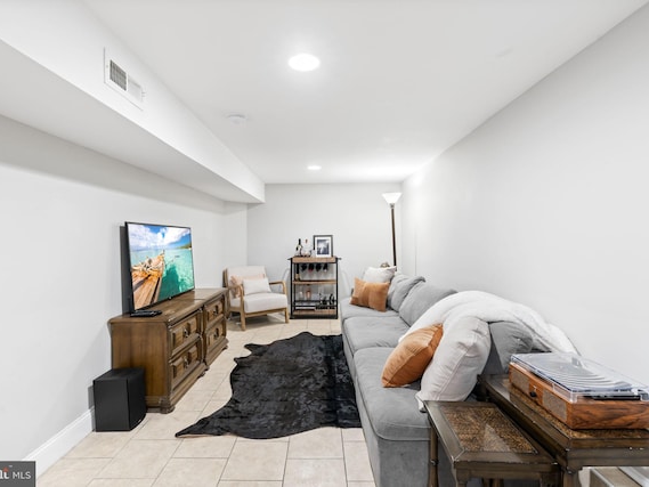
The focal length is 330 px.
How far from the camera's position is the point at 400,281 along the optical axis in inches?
168

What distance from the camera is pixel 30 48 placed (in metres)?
1.22

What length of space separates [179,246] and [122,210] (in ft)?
3.07

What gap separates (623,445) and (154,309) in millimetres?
3209

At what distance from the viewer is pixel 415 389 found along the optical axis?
2.03m

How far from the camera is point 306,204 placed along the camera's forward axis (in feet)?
20.6

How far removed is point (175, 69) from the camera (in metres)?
2.04

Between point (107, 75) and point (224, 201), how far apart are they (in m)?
4.37

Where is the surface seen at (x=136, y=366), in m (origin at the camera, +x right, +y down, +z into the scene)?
(-1.53, 1.00, 2.69)

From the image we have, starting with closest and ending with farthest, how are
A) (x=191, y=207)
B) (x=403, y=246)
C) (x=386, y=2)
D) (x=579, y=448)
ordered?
(x=579, y=448) → (x=386, y=2) → (x=191, y=207) → (x=403, y=246)

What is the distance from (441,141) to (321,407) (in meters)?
2.94

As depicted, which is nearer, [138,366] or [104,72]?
[104,72]

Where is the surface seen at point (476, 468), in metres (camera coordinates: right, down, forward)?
(0.56, 0.82, 1.22)

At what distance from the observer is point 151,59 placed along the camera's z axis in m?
1.93

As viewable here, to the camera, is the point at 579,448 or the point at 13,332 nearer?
the point at 579,448

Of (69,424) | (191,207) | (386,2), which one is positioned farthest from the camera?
(191,207)

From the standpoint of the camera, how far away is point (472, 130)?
3.26m

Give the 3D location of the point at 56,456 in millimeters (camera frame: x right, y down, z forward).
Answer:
(-1696, 1349, 2093)

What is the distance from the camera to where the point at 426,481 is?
1700mm

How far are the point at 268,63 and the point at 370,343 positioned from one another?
2309 mm

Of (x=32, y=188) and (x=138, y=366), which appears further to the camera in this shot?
(x=138, y=366)

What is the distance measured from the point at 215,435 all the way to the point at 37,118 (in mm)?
2290

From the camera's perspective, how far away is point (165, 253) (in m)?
3.40
